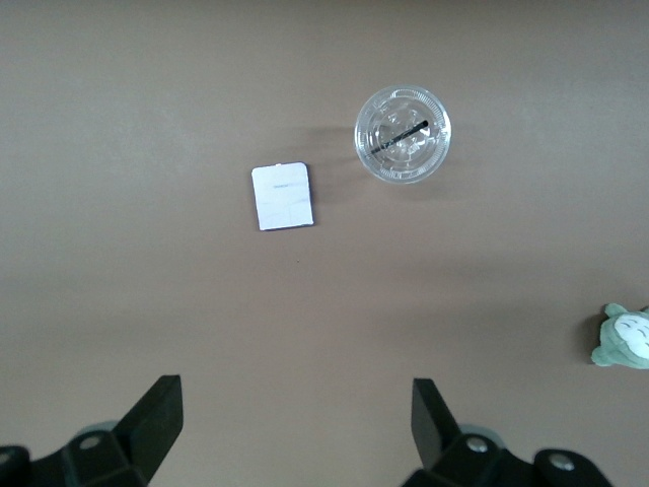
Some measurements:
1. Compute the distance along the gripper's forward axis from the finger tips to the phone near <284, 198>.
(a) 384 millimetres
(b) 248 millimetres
a
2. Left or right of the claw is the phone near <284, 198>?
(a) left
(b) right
a
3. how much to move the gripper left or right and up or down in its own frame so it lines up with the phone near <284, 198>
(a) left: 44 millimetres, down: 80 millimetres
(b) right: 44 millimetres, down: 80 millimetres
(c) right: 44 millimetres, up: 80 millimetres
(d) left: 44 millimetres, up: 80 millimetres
d
